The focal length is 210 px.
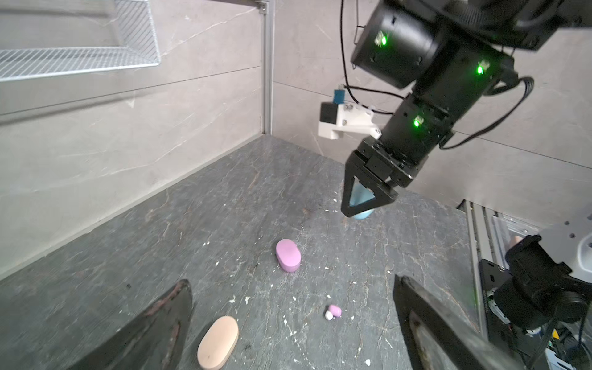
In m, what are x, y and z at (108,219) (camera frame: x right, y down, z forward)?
(-0.408, 0.092, 0.449)

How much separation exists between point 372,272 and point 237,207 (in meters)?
0.33

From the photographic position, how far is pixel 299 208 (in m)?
0.53

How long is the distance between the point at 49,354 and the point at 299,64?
0.80 m

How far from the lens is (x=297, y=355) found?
0.985ft

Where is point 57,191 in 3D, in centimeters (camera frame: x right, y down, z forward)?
(-45.0, 2.9, 38.8)

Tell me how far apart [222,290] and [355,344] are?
0.23 meters

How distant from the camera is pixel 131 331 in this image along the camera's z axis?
0.06 m

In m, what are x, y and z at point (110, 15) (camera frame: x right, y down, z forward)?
(-0.334, -0.268, 0.370)

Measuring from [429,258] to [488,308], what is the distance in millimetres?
110

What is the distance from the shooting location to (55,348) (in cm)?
28.3

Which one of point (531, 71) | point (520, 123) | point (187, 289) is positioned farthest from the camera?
point (520, 123)

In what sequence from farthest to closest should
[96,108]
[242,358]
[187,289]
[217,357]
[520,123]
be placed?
[520,123]
[96,108]
[242,358]
[217,357]
[187,289]

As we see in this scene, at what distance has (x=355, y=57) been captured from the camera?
185 millimetres

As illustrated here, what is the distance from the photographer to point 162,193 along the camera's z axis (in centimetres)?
52.6

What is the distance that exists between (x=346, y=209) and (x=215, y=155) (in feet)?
1.80

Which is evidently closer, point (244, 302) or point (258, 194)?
point (244, 302)

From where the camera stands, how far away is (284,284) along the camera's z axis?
378 mm

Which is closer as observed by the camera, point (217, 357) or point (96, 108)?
point (217, 357)

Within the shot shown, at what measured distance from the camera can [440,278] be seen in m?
0.42

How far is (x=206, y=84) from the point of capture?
0.58 m

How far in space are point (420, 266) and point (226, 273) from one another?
39.2 centimetres

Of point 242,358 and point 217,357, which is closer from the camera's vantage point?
point 217,357
